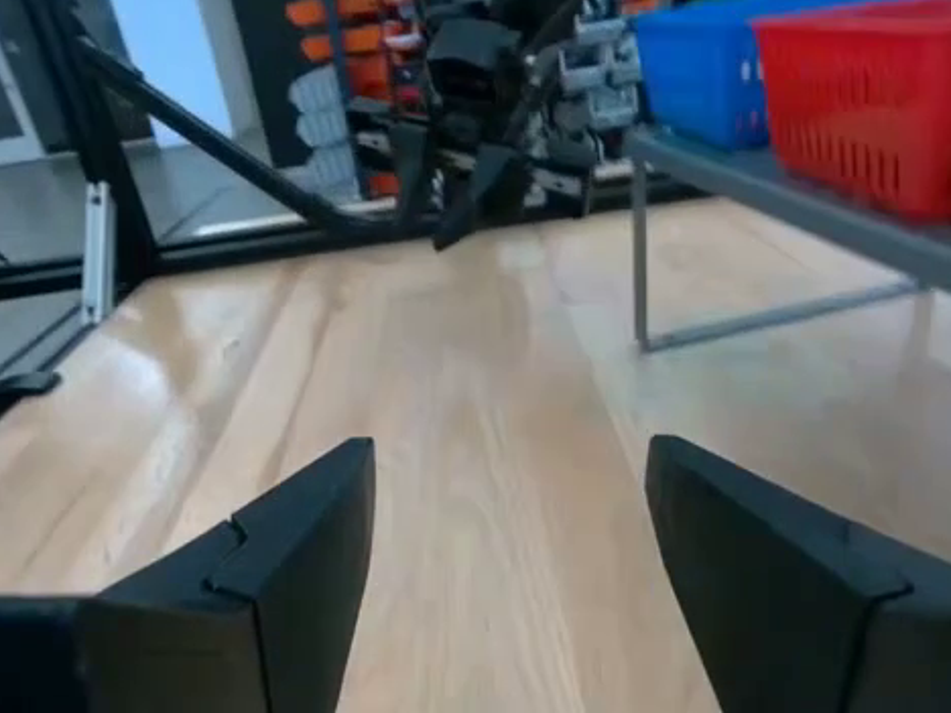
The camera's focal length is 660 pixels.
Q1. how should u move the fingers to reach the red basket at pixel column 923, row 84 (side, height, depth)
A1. 12.6 centimetres right, 6.1 centimetres up and 10.7 centimetres forward

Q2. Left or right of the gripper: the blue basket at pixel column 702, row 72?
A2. right

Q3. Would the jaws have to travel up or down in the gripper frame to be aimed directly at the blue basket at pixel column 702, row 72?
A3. up

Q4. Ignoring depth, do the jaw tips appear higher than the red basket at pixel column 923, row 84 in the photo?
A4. no

